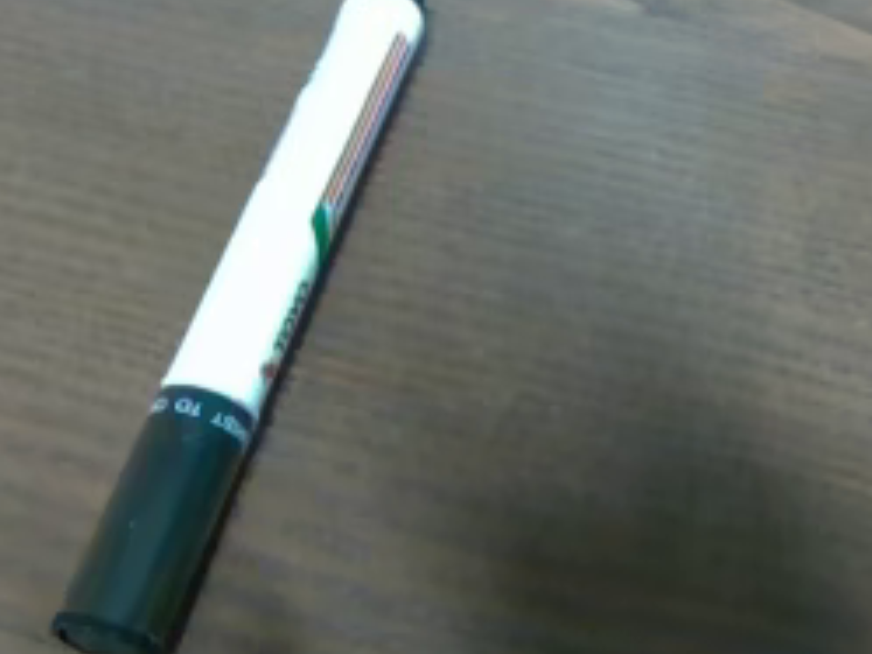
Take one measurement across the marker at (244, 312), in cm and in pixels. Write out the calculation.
Actual span ~ 1.5 cm
Edges: (203, 294), (292, 334)
Span in pixels = sqrt((292 - 203)**2 + (334 - 294)**2) = 98 px
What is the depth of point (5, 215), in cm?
20.1
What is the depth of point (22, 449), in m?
0.177
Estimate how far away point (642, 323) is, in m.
0.201
